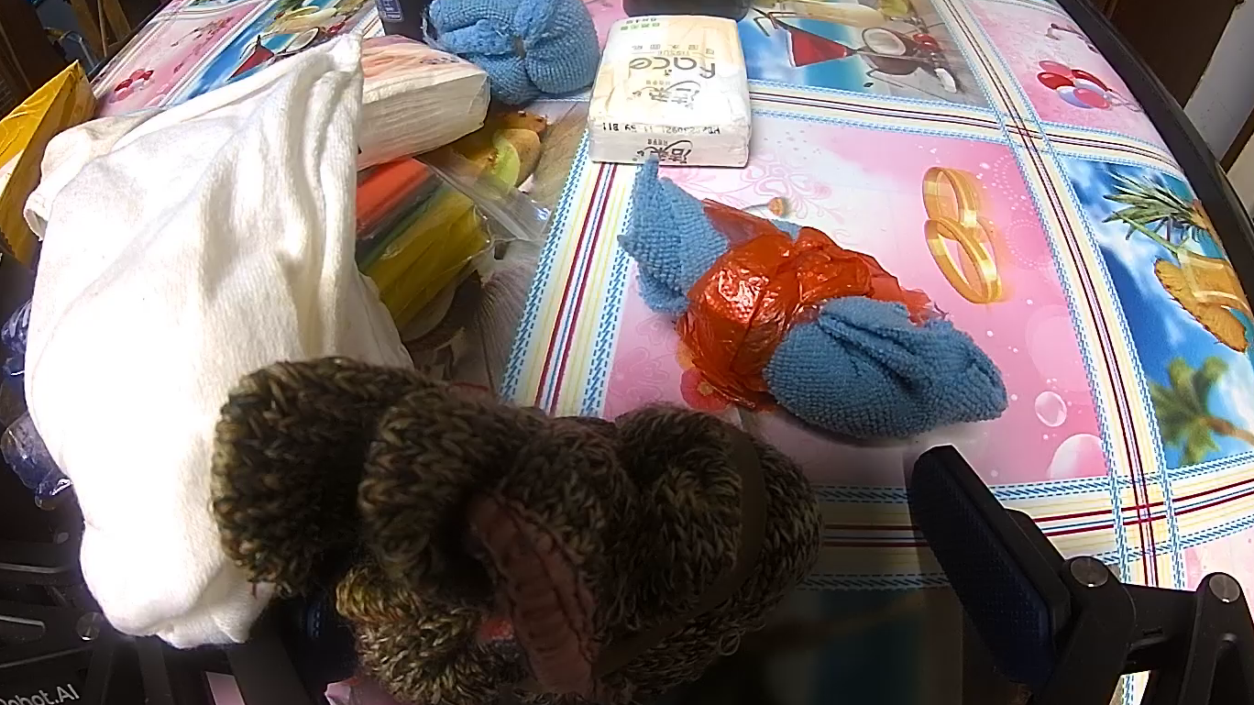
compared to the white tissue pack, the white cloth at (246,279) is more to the left in this shot.
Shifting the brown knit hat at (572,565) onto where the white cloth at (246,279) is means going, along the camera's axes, 5 cm to the left, 3 cm up and 1 cm forward.
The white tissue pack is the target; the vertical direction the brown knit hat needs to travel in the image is up.
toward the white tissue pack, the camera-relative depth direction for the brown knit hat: farther
